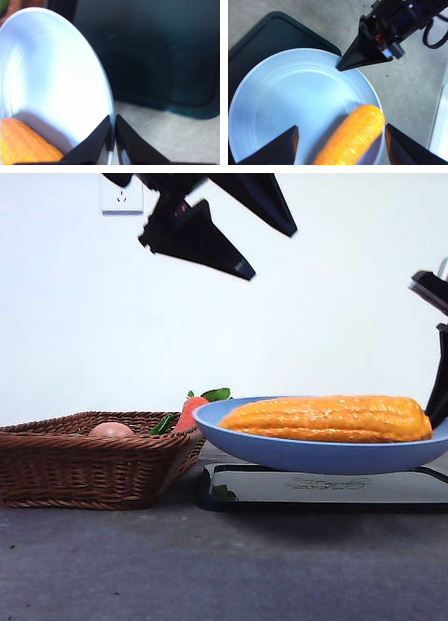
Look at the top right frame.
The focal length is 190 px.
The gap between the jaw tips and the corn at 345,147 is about 12.8 centimeters.
